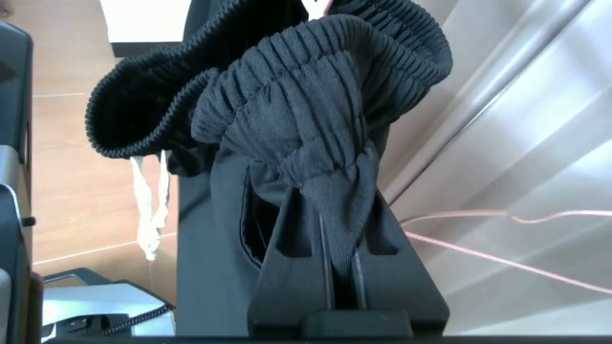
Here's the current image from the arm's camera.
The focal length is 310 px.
is the spot at (x=88, y=314) behind the spot at (x=73, y=132) depth-wise
a) Yes b) No
Answer:
b
From this vantage point, how far off is the spot at (x=129, y=261)?
a) 208.6 cm b) 381.6 cm c) 114.0 cm d) 62.3 cm
Answer:
c
Report the depth value at the spot at (x=22, y=239).
a) 31.2 cm b) 19.3 cm c) 50.2 cm d) 12.0 cm
Answer:
a
Does the spot at (x=87, y=248) sit beyond the 150 cm mark from the camera?
a) Yes b) No
Answer:
b
Check if the spot at (x=75, y=87) is closer to camera than the spot at (x=18, y=64).
a) Yes b) No
Answer:
b
